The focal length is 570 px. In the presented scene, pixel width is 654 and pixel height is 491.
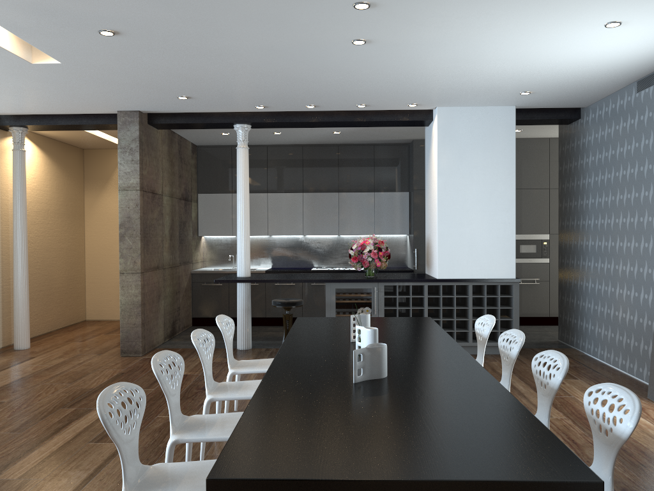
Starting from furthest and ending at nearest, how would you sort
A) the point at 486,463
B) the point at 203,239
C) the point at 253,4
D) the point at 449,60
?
the point at 203,239 → the point at 449,60 → the point at 253,4 → the point at 486,463

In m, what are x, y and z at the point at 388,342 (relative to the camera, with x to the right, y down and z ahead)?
(0.42, 0.67, 3.87)

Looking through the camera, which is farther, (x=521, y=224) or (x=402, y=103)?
(x=521, y=224)

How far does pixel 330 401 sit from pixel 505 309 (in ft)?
16.9

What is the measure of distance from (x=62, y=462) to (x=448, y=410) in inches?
106

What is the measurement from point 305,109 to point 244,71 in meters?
1.67

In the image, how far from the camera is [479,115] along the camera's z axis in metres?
6.77

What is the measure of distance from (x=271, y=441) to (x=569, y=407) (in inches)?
143

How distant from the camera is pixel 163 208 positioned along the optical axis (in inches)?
306

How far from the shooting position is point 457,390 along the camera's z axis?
269 centimetres

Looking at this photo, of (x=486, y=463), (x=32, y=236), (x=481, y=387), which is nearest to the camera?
(x=486, y=463)

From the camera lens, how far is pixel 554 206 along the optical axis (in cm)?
900

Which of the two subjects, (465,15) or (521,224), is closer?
(465,15)

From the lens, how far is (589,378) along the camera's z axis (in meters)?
5.74

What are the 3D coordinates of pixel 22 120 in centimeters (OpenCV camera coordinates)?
(-389, -159, 723)

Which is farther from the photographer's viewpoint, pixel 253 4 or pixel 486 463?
pixel 253 4

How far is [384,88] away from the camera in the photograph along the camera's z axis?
5917mm

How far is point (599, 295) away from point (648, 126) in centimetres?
203

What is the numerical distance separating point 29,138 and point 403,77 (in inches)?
224

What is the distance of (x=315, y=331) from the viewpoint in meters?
4.35

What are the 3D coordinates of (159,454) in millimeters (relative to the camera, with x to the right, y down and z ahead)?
(-1128, 1407, 3810)

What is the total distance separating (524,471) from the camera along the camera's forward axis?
1.76 meters

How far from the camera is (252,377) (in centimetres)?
588
